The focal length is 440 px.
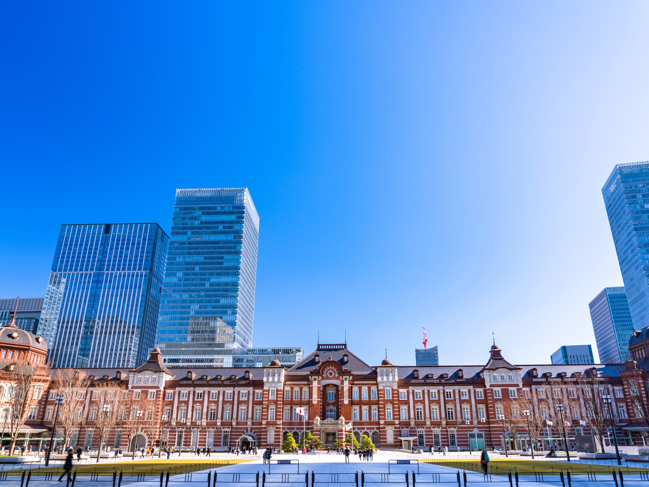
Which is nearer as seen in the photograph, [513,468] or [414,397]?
[513,468]

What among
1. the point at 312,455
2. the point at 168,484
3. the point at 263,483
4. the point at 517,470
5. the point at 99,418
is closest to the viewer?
the point at 263,483

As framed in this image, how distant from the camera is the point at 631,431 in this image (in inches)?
2732

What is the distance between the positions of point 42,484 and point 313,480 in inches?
696

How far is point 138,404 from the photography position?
74309mm

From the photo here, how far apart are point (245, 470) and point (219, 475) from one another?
223 inches

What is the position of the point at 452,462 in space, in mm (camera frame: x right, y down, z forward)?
(13758, 23482, 46704)

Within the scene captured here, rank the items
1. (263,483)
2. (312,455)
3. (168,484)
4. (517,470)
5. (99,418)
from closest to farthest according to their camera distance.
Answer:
(263,483)
(168,484)
(517,470)
(312,455)
(99,418)

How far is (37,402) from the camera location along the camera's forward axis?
7753 centimetres

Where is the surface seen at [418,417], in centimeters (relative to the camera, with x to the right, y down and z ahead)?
(1619, 3004, 7538)

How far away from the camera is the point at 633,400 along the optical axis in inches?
2759

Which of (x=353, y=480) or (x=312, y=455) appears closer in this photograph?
(x=353, y=480)

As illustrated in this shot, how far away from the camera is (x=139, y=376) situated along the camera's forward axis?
78.3 metres

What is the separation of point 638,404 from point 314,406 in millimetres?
51916

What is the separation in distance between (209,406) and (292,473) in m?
48.5

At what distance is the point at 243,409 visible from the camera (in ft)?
252

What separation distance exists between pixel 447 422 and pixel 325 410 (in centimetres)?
2081

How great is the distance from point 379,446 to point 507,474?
143ft

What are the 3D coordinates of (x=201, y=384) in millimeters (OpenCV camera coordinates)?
(-21774, 25019, 78264)

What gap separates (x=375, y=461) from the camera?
159 ft

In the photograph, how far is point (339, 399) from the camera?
76128 millimetres

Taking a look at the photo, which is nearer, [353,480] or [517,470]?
[353,480]

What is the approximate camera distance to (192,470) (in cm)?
3694
